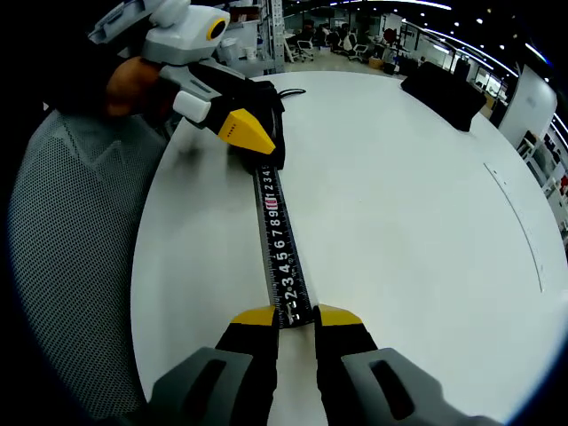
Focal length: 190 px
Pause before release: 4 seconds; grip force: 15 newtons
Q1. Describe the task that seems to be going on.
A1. Pulling out a tape measure

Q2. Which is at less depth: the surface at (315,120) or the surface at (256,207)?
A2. The surface at (256,207) is in front.

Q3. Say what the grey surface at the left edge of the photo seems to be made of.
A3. Woven mesh fabric

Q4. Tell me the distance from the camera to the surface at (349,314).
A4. 8.9 cm, roughly.

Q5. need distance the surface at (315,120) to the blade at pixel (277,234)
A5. Straight line: 20.3 cm.

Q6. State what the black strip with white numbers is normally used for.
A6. Measuring lengths

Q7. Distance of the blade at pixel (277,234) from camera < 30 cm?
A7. Yep

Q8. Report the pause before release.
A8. The pause before release is 4 seconds.

